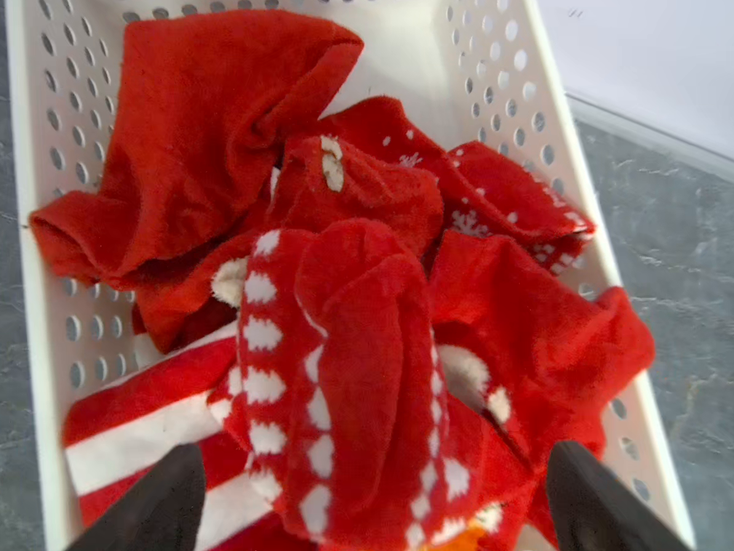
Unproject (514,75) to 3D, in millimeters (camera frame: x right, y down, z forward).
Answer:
(70, -90, 190)

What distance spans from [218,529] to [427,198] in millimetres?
127

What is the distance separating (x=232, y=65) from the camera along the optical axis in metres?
0.17

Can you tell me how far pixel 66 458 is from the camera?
0.13 meters

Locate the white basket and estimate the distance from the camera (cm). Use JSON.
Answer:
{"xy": [26, 60], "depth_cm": 14.0}

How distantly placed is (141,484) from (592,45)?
303 mm

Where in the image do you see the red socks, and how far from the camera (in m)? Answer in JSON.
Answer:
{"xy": [218, 137], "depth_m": 0.170}

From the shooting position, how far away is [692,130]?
0.933 ft

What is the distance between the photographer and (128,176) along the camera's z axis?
0.519 feet

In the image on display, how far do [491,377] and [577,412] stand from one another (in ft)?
0.09

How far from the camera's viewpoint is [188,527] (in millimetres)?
97

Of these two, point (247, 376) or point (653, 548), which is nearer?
point (653, 548)

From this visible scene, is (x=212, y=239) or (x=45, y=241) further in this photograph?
(x=212, y=239)

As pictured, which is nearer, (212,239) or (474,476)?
(474,476)

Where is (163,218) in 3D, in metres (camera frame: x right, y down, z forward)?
(-0.071, -0.019, 0.143)

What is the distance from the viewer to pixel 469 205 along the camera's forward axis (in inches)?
6.89

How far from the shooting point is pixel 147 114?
15.0 cm

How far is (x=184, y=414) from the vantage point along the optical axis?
0.14 meters

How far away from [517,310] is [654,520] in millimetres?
86
